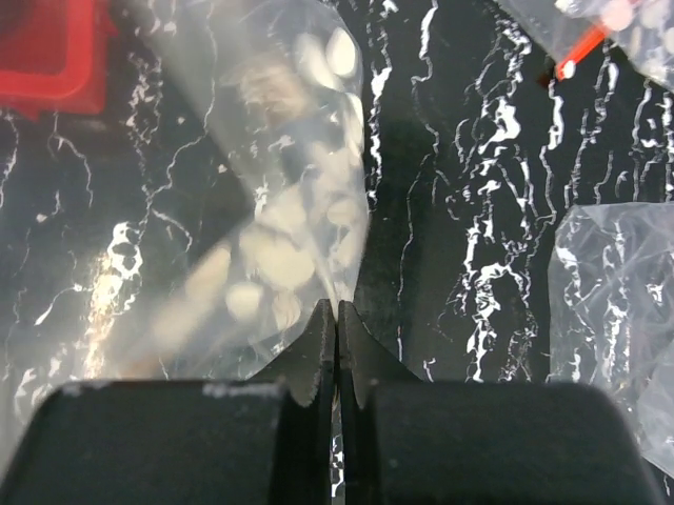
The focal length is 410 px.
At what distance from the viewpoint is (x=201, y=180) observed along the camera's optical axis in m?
0.326

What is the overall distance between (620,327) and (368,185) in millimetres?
285

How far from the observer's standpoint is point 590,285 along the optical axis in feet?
1.287

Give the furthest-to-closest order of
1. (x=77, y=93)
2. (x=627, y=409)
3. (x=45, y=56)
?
(x=627, y=409) > (x=45, y=56) > (x=77, y=93)

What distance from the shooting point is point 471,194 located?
37.2 centimetres

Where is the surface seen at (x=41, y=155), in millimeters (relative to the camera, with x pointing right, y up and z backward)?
(-223, 76, -303)

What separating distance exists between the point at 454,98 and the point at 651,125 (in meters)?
0.216

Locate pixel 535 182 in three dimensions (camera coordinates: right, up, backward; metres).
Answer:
(0.183, 0.070, -0.385)

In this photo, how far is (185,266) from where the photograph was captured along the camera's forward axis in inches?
12.70

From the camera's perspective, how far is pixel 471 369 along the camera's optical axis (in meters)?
0.370

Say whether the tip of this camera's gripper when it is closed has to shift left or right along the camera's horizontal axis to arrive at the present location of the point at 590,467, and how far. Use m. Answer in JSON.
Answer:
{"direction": "right", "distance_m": 0.020}

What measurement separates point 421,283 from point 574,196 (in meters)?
0.177

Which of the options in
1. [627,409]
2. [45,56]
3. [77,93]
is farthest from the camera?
[627,409]

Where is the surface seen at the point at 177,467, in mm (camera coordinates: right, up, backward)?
(-12, -16, -30)

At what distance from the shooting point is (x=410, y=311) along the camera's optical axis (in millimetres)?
359

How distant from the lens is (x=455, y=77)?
0.371 metres

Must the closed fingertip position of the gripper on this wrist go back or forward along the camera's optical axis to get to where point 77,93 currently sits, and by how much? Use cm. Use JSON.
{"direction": "forward", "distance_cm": 9.1}

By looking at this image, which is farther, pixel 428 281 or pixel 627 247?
pixel 627 247

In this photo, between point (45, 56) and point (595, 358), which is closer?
point (45, 56)

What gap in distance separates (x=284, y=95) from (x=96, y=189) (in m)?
0.165

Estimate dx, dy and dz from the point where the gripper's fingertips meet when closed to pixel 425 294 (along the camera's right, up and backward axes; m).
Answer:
(0.076, -0.013, -0.213)

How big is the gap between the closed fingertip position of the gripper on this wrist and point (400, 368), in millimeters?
65

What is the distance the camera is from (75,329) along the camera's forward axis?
30.6cm

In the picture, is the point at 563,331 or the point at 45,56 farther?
the point at 563,331

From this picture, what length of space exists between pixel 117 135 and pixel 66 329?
152mm

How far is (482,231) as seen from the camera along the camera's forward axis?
0.374 meters

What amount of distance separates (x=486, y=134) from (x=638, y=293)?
21.8 cm
